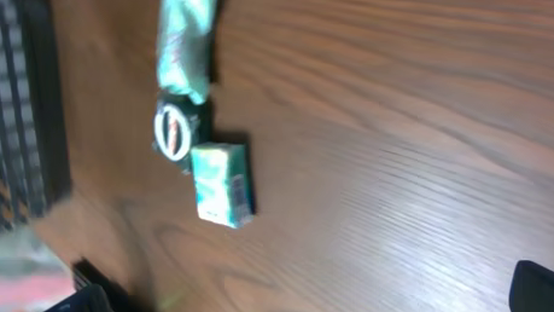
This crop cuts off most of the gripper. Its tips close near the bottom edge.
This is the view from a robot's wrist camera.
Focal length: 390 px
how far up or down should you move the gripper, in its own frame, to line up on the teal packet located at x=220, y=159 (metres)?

Down: 0.072 m

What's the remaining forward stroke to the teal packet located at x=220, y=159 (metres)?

0.249 m

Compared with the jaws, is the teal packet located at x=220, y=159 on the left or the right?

Left

